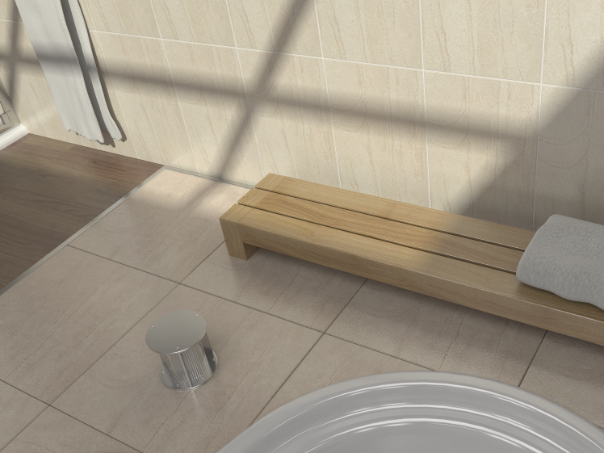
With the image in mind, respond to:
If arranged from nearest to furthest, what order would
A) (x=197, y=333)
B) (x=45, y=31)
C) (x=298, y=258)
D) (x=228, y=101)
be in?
(x=197, y=333) → (x=298, y=258) → (x=228, y=101) → (x=45, y=31)

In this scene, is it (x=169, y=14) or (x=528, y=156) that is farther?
(x=169, y=14)

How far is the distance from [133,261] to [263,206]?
454mm

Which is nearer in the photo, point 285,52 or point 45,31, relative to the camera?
point 285,52

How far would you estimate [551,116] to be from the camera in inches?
67.3

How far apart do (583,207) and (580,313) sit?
0.35 metres

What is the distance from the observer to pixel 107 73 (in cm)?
255

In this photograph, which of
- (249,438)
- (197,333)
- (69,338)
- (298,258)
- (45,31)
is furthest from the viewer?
(45,31)

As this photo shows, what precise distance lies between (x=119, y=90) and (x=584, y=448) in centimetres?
191

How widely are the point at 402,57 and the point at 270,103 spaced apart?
1.64ft

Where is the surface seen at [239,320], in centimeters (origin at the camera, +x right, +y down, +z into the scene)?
(-17, 25, 192)

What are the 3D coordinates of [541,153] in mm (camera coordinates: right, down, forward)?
(596, -183, 1780)

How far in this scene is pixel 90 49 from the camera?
2.49 meters

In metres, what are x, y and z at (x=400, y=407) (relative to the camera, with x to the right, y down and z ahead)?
(0.23, 0.42, 1.66)

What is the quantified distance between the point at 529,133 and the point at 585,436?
2.41 ft

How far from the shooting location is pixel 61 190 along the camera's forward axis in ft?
8.65

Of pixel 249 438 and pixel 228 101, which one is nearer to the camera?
pixel 249 438

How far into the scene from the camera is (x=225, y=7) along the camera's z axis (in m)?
2.08

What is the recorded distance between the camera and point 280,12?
1983 mm

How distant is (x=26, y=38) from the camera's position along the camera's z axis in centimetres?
270

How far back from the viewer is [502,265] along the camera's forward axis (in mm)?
1731

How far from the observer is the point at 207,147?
8.14 ft

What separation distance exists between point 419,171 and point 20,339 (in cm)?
121
